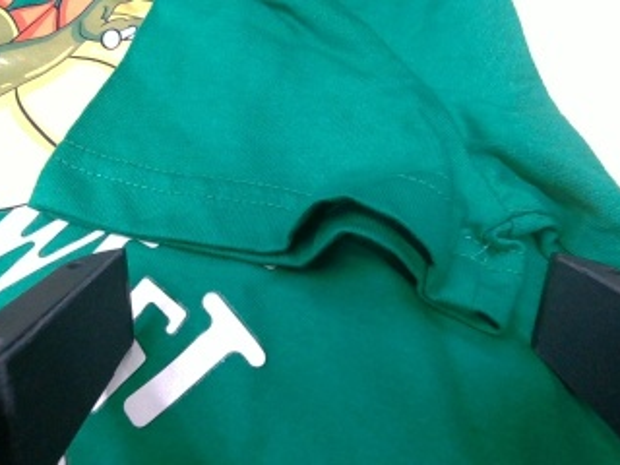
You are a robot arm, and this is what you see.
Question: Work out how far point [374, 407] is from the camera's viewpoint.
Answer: 26.7 centimetres

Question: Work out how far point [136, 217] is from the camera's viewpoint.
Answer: 32.2 centimetres

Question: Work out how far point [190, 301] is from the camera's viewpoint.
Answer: 29.2 centimetres

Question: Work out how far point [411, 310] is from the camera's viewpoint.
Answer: 28.9 centimetres

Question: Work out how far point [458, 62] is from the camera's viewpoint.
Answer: 36.9 centimetres

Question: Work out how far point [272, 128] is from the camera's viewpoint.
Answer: 36.2 centimetres

